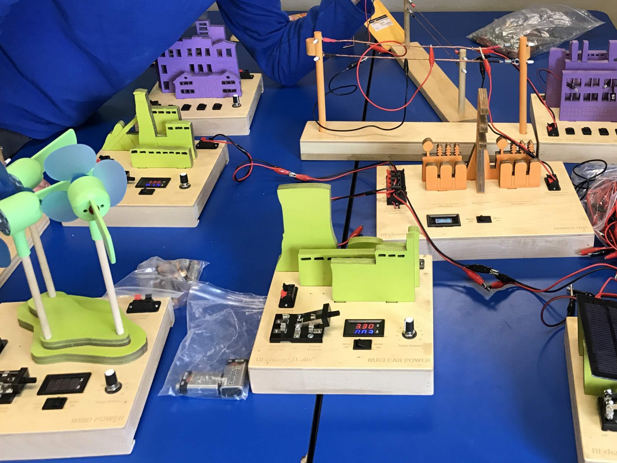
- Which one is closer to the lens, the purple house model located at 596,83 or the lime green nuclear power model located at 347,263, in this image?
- the lime green nuclear power model
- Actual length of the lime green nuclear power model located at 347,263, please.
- about 0.17 m
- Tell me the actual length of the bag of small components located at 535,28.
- about 0.24 m
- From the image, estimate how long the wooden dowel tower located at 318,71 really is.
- about 0.14 m
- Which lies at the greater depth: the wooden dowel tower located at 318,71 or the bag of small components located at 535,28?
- the bag of small components
